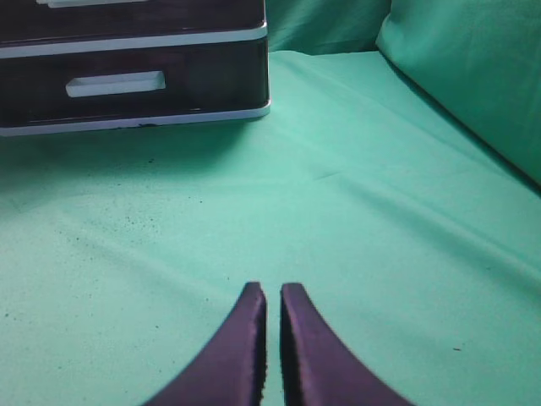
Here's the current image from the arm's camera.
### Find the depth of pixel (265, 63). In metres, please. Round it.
approx. 0.46 metres

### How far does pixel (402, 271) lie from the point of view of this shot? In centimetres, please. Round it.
approx. 30 centimetres

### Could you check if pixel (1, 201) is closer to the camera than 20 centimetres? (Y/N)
N

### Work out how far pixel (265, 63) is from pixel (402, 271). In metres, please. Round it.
approx. 0.28 metres

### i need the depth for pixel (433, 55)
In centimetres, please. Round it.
approx. 48 centimetres

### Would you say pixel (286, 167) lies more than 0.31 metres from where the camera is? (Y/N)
Y

